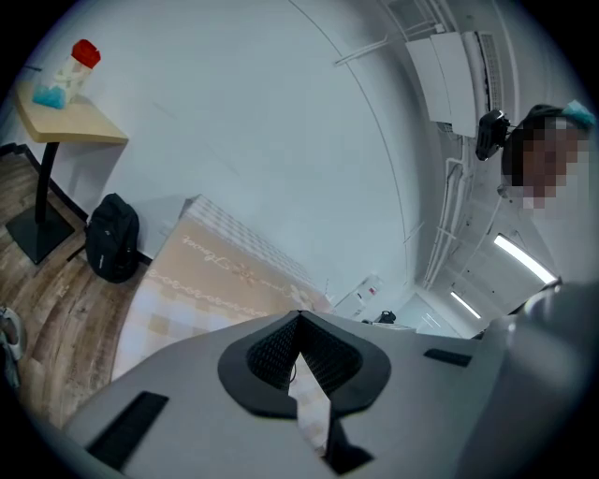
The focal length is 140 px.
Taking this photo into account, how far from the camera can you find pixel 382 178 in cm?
125.6

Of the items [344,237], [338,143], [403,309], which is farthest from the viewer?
[403,309]

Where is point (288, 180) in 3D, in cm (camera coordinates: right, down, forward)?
(-7.3, -41.8, 93.3)

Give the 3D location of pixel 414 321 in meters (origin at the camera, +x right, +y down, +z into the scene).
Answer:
(3.687, 2.615, 3.423)

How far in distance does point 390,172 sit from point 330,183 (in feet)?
2.603

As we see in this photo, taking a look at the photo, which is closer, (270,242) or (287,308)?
(287,308)

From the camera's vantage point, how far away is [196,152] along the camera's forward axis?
2.035 ft

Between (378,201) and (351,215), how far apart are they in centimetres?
39.8

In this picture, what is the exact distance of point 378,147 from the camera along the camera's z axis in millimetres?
1066

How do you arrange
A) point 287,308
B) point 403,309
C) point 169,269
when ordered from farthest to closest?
point 403,309
point 287,308
point 169,269

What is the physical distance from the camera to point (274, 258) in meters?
0.840

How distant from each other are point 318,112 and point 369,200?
935 mm

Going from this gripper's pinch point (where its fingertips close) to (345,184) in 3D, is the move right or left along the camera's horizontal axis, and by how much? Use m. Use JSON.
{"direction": "right", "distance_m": 0.390}

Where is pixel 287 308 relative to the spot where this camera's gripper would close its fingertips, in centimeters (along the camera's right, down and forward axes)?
(-5.2, 20.8, 39.9)

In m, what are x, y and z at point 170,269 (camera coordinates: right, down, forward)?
(-0.276, 0.064, 0.239)

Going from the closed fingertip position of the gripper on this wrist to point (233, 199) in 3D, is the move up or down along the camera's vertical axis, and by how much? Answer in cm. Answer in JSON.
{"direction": "up", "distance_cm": 31.6}

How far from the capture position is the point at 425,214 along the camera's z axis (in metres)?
2.068

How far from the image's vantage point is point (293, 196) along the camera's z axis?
1.002 metres

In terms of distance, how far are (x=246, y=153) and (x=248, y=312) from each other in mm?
842

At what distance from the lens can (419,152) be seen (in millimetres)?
1300

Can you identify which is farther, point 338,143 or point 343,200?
point 343,200

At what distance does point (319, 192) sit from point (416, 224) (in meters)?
2.171

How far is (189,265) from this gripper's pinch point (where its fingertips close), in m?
0.335

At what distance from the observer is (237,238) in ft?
2.109

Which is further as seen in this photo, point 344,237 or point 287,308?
point 344,237

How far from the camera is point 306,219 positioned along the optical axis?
114.0 cm

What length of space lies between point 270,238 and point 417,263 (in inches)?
158.79
